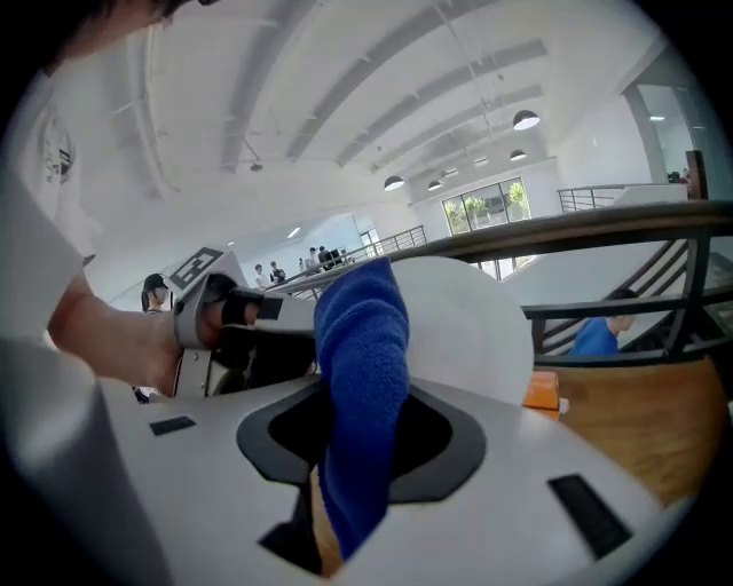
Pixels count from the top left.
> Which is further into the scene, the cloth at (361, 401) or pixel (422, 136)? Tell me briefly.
Pixel (422, 136) is farther.
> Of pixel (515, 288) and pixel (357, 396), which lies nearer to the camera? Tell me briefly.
Pretty sure it's pixel (357, 396).
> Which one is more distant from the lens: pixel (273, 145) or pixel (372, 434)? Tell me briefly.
The more distant is pixel (273, 145).
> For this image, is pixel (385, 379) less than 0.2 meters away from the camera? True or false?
True
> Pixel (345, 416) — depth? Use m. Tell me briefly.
That's 0.073 meters.
